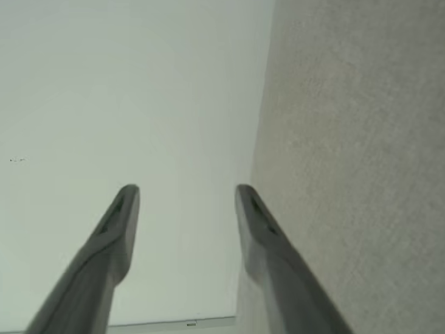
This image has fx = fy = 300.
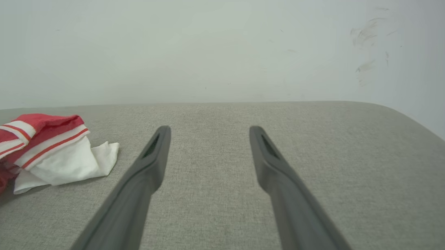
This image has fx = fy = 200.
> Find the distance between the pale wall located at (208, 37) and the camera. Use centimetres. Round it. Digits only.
53
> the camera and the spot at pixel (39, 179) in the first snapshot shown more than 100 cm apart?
nope
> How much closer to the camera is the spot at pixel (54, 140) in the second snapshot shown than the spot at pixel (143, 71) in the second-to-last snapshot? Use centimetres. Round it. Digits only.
34
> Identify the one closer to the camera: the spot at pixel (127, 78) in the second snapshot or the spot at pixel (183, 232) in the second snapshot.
spot at pixel (183, 232) in the second snapshot
